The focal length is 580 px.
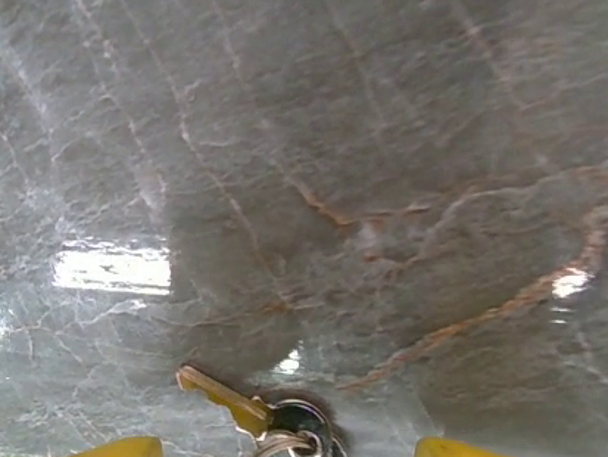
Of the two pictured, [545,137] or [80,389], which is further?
[80,389]

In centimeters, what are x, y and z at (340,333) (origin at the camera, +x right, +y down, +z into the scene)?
(0.6, 1.8, 9.7)

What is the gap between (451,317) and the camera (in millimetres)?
93

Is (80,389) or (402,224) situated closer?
(402,224)

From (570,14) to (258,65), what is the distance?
42 millimetres

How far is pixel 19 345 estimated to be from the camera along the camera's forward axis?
107mm

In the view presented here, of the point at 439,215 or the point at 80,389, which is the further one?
the point at 80,389

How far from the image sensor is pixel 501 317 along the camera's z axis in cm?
9.2

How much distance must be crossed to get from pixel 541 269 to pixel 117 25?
73mm

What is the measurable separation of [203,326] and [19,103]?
0.155 ft

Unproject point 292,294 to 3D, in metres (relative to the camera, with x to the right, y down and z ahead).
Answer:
(-0.002, 0.011, 0.096)

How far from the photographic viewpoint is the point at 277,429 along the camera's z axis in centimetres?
10.3

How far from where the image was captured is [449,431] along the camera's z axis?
0.10m

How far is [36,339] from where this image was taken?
0.349 feet

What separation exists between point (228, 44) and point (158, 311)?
4.7 centimetres

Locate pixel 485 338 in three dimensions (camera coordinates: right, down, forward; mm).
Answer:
(29, 18, 94)

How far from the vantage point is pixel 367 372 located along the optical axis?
99mm

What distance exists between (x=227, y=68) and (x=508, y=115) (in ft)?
0.13

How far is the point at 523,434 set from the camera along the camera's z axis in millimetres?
98

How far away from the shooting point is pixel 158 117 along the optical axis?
0.09m

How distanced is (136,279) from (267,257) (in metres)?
0.02
